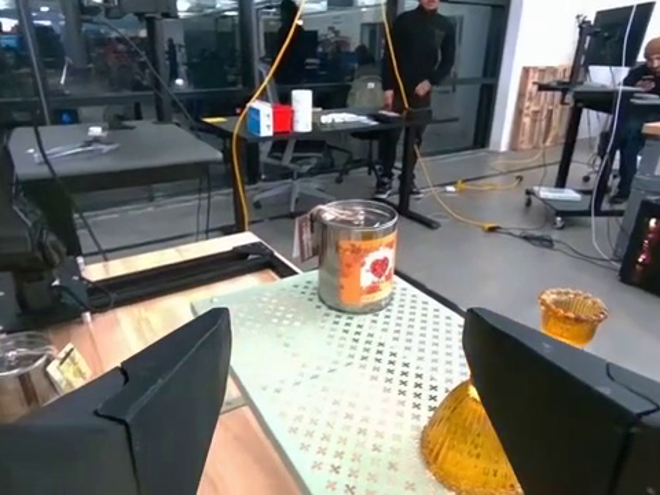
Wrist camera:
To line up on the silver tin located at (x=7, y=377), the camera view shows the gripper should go down.
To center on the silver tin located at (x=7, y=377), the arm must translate left.
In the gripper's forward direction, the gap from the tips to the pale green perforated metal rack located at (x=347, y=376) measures twenty centimetres.
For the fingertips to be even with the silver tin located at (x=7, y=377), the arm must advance twenty-five centimetres.
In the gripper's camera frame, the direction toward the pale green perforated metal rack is down.
